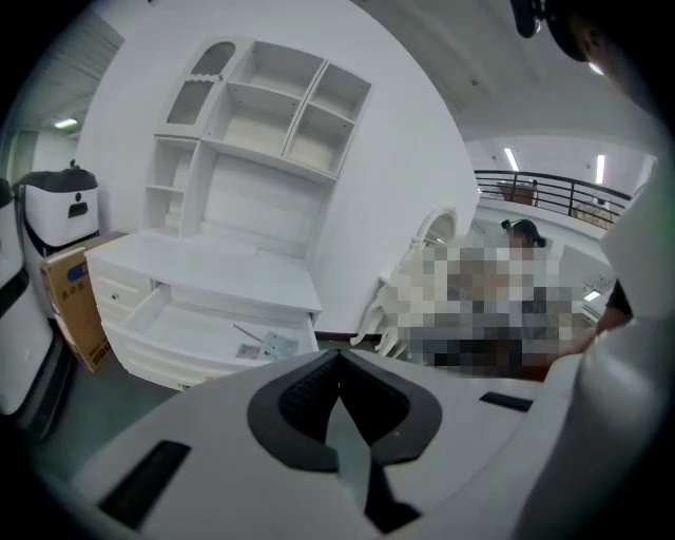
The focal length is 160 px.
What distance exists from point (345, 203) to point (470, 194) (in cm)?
151.8

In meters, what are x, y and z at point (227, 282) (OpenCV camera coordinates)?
(-0.381, 0.038, 0.494)

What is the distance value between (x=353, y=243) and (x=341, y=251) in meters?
0.115

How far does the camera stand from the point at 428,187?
1178 mm

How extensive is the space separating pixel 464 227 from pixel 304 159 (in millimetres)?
1798

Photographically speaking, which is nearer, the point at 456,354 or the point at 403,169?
the point at 456,354

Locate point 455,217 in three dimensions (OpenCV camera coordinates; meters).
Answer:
(1.179, -0.533, 1.330)

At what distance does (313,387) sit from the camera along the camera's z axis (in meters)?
0.073

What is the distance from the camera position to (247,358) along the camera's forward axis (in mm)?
401

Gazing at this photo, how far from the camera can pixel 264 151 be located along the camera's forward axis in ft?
1.942

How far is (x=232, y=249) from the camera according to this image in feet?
2.531

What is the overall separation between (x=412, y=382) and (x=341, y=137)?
113.9cm

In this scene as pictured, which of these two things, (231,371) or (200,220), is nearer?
(231,371)

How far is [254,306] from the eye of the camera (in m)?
0.557

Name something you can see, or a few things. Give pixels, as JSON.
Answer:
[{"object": "drawer", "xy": [159, 320]}]

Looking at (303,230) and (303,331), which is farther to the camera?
(303,230)

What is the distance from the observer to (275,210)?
3.020ft

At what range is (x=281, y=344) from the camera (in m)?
0.503
